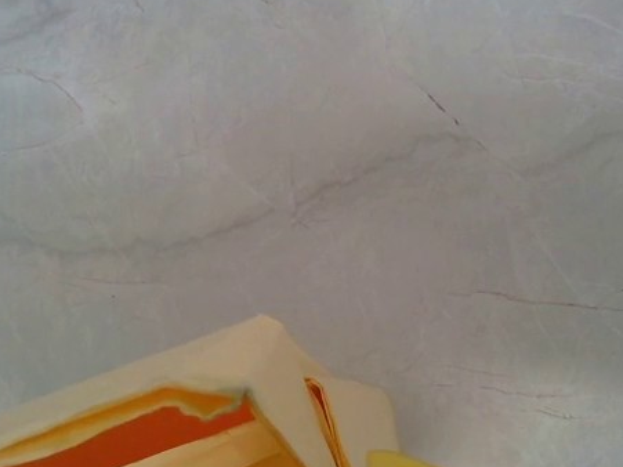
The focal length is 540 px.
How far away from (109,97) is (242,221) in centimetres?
9.3

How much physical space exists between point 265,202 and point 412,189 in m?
0.058

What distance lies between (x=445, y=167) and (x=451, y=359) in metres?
0.070

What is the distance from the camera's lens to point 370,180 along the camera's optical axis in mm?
207

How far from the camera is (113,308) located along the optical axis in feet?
0.745

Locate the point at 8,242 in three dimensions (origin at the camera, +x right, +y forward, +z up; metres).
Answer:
(-0.138, 0.252, -0.004)

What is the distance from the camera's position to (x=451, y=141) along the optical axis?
20.2 centimetres

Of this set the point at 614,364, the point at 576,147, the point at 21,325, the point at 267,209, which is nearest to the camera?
the point at 614,364

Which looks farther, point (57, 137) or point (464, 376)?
point (57, 137)

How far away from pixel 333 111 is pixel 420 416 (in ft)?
0.397

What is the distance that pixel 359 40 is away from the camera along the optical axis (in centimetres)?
22.4

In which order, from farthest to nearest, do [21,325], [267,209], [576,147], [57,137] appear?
[57,137], [21,325], [267,209], [576,147]

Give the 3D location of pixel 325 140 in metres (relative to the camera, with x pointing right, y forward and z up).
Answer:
(0.006, 0.217, 0.037)

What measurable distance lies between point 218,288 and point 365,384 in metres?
0.070

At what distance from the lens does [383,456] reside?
8.3 centimetres

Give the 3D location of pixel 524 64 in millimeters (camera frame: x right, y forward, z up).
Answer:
(79, 201, 62)

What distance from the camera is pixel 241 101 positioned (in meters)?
0.234

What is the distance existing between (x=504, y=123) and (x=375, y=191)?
5.3cm

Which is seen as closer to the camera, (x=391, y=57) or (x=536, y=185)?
(x=536, y=185)

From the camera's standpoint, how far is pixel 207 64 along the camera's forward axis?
9.59 inches

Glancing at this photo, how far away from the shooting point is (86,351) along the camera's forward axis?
0.226 meters

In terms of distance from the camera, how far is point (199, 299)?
0.216m

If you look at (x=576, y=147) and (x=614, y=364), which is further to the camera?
(x=576, y=147)
